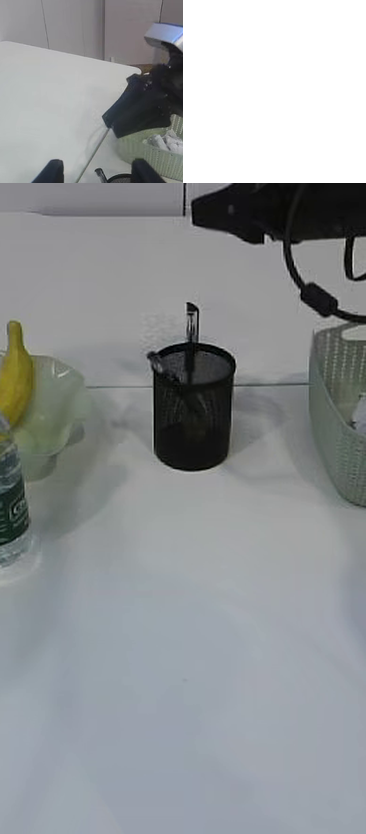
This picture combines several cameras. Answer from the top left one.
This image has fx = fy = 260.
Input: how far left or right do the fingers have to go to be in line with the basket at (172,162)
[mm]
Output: right by 149 millimeters
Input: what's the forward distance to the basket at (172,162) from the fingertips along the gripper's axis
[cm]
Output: 33.5 centimeters
